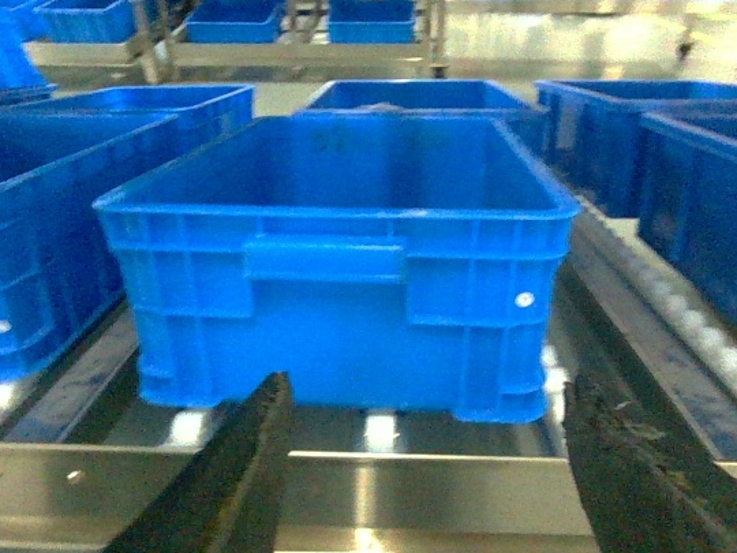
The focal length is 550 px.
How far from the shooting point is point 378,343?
0.379 metres

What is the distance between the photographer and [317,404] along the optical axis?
1.345 ft

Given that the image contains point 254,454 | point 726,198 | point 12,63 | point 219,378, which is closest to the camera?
point 254,454

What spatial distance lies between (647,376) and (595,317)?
122 mm

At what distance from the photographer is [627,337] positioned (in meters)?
0.490

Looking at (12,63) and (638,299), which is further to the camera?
(12,63)

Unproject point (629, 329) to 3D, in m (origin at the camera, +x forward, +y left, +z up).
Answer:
(0.499, -0.239, -0.049)

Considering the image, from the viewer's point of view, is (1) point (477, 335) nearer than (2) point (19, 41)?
Yes

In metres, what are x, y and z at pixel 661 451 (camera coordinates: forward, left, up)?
(0.078, -0.042, -0.025)

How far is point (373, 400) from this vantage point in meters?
0.402

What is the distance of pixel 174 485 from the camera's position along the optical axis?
72 millimetres

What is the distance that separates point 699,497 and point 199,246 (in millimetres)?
328

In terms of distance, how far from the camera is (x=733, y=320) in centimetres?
54.9

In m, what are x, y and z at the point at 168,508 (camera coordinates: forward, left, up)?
(0.068, 0.025, -0.029)

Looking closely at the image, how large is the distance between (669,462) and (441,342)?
0.298m

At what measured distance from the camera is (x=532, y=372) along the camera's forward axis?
1.255 ft

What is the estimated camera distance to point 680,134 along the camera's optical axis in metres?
0.626

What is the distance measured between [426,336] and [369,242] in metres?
0.082

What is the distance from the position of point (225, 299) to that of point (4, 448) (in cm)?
17.1

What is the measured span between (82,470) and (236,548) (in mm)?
347

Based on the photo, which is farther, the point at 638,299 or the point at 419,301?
the point at 638,299

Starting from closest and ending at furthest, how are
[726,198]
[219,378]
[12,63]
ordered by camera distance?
[219,378], [726,198], [12,63]

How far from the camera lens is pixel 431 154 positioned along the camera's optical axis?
0.734 metres
